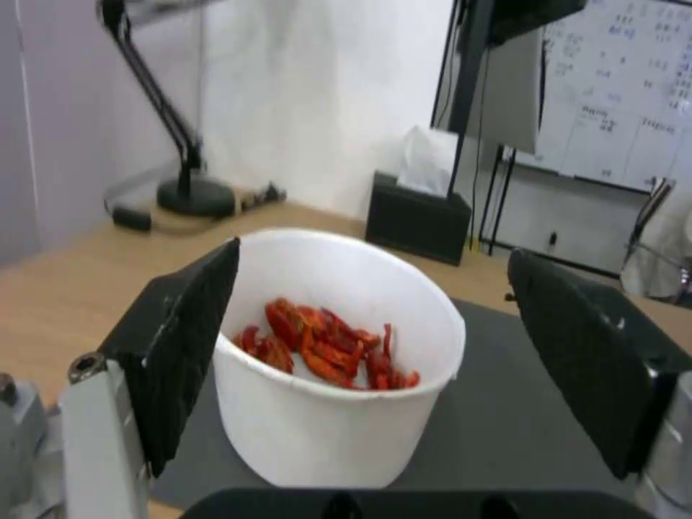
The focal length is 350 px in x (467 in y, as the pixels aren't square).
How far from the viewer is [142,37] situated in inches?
29.56

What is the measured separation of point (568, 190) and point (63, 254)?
3141 mm

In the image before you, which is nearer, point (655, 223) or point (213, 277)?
point (213, 277)

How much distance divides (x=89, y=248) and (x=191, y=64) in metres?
0.41

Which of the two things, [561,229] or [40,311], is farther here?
[561,229]

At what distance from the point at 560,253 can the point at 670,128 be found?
0.95m

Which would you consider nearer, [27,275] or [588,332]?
[588,332]

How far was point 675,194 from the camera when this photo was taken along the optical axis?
187.2 centimetres

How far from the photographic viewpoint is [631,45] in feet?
7.64

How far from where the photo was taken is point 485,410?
15.59 inches

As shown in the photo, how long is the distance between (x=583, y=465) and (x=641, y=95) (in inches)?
115.79

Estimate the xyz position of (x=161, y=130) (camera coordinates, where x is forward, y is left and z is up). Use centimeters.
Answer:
(81.8, 43.2, 23.5)

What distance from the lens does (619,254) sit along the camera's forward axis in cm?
281.6

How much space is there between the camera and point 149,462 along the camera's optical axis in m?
0.08

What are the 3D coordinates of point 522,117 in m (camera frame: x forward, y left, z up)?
(1.627, -0.837, 0.510)

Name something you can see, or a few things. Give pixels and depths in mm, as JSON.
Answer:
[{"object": "bowl", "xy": [339, 360], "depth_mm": 356}]

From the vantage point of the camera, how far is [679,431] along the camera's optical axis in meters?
0.07

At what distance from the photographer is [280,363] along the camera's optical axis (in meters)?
0.34
